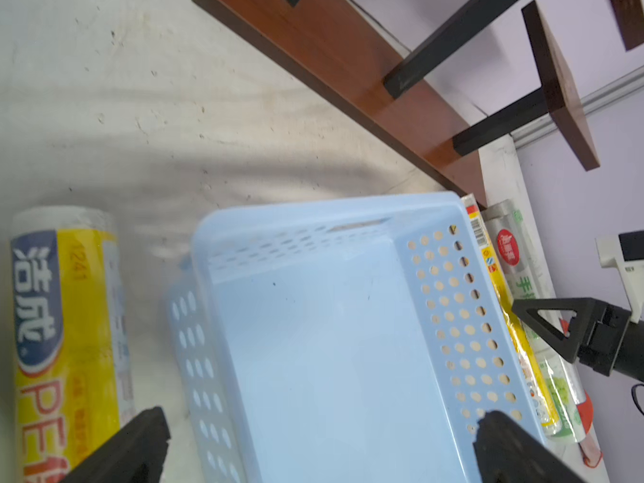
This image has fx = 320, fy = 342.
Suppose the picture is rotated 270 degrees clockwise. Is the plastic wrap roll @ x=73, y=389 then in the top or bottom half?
bottom

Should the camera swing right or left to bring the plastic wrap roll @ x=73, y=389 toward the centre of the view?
left

